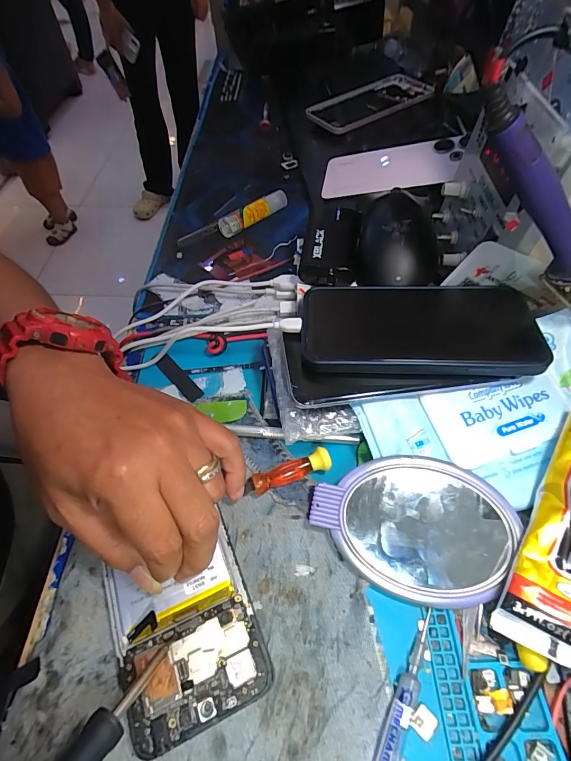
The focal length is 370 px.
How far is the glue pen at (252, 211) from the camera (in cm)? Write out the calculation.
Edges: (219, 231), (286, 196)
Actual span parallel to the image plane ≈ 8.6 cm
Apparent span = √((286 - 219)² + (231 - 196)²) = 76 px
Depth = focal length × actual span / apparent span = 370 × 8.6 / 76 = 41.9 cm
